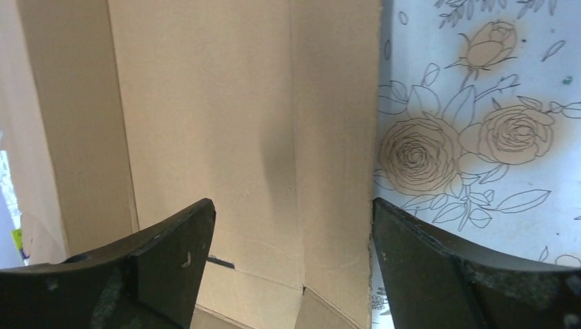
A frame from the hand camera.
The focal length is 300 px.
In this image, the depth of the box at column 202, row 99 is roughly twenty-one centimetres.
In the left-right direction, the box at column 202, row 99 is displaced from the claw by six centimetres left.
